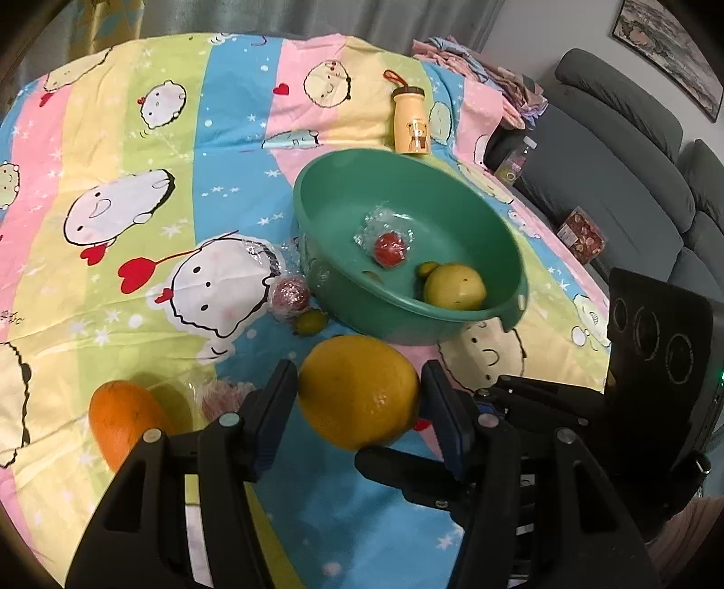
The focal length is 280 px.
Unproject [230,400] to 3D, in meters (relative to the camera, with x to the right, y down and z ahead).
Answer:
(-0.073, 0.057, 0.132)

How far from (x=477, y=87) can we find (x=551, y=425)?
738 millimetres

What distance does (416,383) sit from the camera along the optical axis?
0.11 meters

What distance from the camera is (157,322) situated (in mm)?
167

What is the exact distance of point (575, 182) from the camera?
545 mm

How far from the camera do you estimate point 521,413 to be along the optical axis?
0.392ft

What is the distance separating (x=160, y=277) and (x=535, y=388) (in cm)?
29.1

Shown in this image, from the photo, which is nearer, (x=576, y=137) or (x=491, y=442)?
(x=491, y=442)

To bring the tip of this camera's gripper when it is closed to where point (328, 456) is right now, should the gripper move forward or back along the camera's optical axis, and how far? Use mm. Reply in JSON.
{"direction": "forward", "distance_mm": 22}

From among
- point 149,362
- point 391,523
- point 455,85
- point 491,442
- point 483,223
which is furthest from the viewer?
point 455,85

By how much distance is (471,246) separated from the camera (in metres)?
0.29

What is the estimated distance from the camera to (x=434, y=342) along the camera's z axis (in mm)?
208

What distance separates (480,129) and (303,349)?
2.335 ft

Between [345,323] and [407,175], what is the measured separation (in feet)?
0.59

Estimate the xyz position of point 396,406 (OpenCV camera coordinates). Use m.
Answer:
(0.013, 0.042, 0.101)

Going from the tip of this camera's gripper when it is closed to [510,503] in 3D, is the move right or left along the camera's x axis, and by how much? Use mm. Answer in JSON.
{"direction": "right", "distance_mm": 34}

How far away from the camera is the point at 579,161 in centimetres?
54.2

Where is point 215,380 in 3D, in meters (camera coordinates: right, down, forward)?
(-0.098, 0.056, 0.160)

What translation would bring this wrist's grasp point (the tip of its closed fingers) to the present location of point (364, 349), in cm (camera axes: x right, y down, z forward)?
(0.1, -1.3, -1.9)

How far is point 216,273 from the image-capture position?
210mm

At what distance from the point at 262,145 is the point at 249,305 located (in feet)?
1.06

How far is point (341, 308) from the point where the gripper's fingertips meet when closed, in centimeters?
7.0

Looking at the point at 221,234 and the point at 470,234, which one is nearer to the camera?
the point at 221,234

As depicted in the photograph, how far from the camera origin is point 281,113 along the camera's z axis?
36.3 centimetres

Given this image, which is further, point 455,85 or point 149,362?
point 455,85

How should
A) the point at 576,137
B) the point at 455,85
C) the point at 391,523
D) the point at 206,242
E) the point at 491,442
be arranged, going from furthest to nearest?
the point at 576,137, the point at 455,85, the point at 206,242, the point at 391,523, the point at 491,442

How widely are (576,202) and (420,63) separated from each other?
0.53 m
